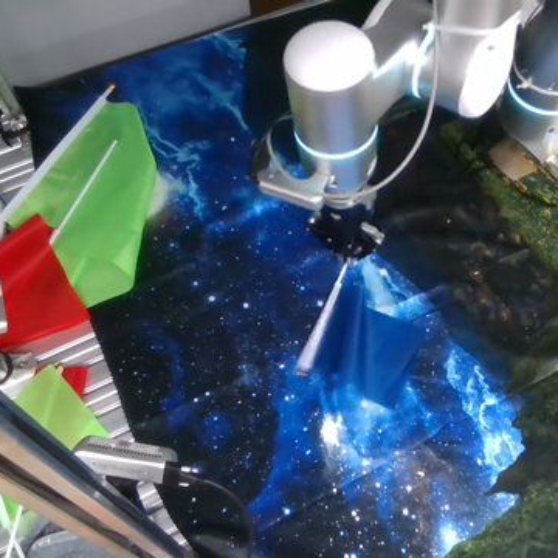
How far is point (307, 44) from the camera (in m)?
0.706
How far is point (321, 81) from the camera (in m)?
0.721
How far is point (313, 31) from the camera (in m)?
0.710
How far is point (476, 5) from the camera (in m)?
0.723
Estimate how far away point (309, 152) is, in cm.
83.8
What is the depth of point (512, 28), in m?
0.753
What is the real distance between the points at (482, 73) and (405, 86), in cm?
9.0
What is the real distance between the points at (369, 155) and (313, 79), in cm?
15.8
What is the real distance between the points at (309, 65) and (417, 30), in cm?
14.6
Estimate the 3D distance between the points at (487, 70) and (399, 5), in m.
0.130
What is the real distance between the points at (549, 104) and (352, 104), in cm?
42.1
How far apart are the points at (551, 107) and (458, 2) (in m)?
0.381
